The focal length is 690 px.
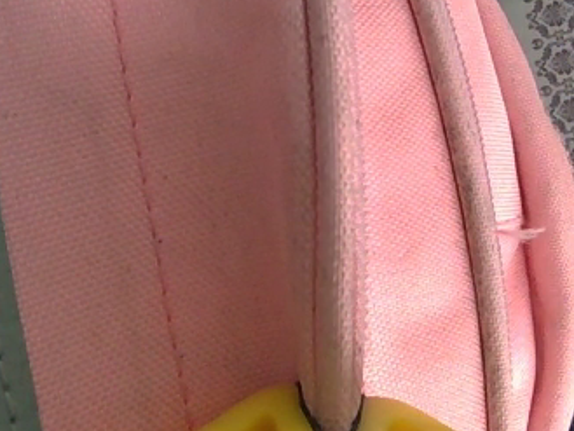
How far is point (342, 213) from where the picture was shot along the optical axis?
0.273ft

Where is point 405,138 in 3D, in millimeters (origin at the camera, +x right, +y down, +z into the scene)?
(20, -13, 113)

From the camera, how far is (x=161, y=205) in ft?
0.32

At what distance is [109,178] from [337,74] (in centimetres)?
3.4

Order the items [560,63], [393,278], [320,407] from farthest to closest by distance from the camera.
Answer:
[560,63]
[393,278]
[320,407]

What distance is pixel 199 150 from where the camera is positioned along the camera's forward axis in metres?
0.10

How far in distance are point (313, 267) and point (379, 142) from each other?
0.03 m

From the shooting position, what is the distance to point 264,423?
8.4 centimetres

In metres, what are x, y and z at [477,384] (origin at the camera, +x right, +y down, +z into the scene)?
(0.034, 0.030, 0.123)

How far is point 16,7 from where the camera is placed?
0.09 m

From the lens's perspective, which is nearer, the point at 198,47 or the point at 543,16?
the point at 198,47

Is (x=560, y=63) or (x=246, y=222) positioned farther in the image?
(x=560, y=63)

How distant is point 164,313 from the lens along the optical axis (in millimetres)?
94

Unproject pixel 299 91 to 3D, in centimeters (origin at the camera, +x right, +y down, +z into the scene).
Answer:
(0.2, -1.6, 8.6)

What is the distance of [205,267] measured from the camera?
9.6 cm

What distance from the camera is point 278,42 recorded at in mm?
88

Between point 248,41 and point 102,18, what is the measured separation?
0.02 meters

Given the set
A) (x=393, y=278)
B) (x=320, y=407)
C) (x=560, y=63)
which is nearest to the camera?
(x=320, y=407)

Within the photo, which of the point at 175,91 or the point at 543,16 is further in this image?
the point at 543,16

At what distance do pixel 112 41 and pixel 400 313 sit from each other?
0.198 ft

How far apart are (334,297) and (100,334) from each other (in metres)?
0.03

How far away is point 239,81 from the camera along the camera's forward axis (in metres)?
0.09

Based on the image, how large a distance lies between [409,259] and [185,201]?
3.9 cm
